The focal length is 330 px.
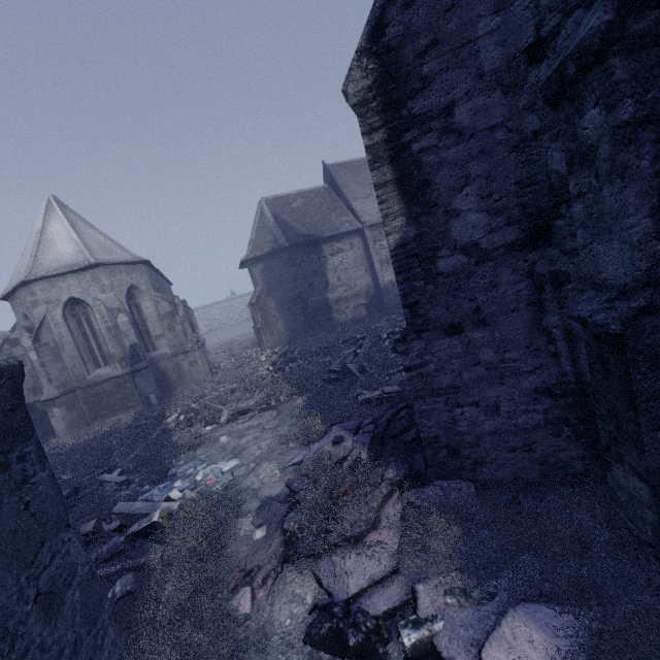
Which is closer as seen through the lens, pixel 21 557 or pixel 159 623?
pixel 21 557

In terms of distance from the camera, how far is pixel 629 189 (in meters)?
2.17

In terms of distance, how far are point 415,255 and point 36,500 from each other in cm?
408

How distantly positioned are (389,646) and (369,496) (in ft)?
4.89

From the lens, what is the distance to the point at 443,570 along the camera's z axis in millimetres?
3094

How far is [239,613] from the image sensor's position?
350 cm

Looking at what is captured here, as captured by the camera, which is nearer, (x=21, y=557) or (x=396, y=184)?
(x=21, y=557)

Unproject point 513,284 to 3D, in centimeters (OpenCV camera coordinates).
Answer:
(184, -46, 332)

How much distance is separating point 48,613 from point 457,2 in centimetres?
598

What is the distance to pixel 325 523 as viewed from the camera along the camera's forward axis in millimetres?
3938

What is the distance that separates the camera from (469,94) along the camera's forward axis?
308 centimetres

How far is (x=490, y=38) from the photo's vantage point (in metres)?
2.93

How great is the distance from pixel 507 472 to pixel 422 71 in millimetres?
4256

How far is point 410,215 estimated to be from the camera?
347 centimetres

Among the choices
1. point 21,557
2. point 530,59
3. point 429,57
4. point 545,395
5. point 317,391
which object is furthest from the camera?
point 317,391

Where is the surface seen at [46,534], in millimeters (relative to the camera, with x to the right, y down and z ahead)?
(-2310, 1671, 2693)

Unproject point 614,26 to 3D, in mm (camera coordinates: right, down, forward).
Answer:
(1740, -1860, 2021)

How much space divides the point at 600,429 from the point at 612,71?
2.76 metres

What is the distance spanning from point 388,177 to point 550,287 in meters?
1.96

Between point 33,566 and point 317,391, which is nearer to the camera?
point 33,566

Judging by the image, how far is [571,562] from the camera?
2.73 m

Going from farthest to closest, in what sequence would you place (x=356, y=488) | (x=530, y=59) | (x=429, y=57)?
(x=356, y=488) > (x=429, y=57) > (x=530, y=59)

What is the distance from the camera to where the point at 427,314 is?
3619 mm
